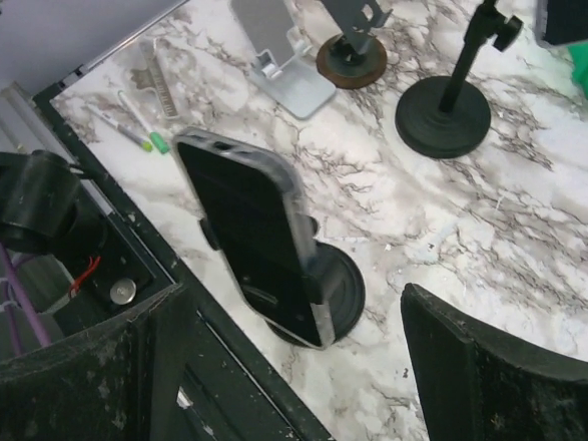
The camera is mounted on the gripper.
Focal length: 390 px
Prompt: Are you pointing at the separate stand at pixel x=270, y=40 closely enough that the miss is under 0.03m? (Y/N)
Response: N.

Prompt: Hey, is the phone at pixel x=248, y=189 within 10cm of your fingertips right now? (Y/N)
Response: Y.

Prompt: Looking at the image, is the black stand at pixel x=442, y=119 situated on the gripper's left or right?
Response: From what I can see, right.

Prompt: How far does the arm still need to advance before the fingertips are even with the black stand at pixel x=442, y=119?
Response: 32.3cm forward.

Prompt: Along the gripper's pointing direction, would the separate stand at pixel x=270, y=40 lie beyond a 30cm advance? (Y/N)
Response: Y.

